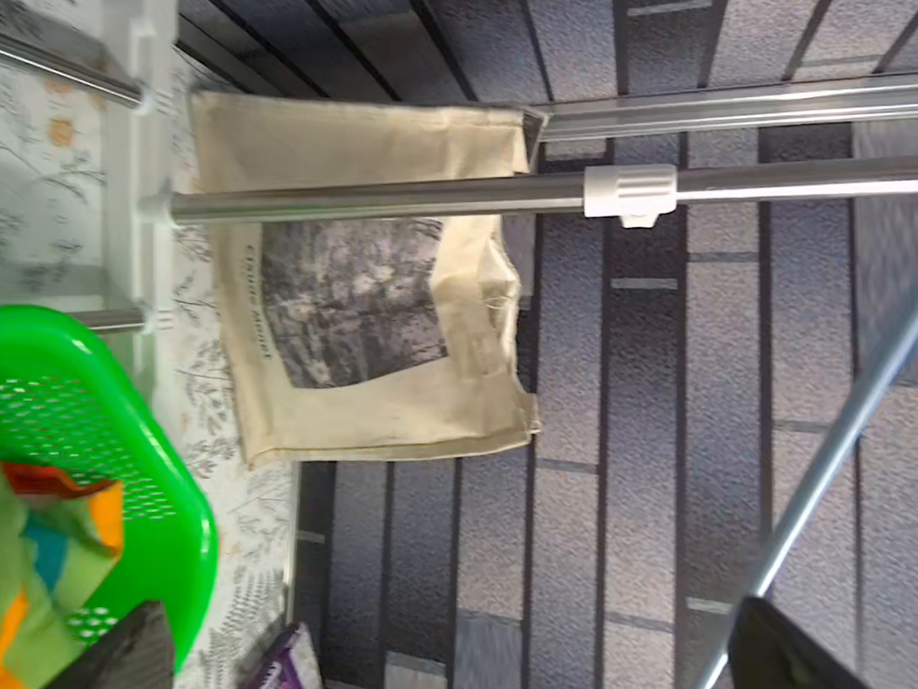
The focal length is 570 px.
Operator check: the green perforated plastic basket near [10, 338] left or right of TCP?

left

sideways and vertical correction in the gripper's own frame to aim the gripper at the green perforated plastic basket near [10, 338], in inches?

8.6 in to the left, then 2.2 in down

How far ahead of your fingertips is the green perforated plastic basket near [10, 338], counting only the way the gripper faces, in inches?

7.2 in

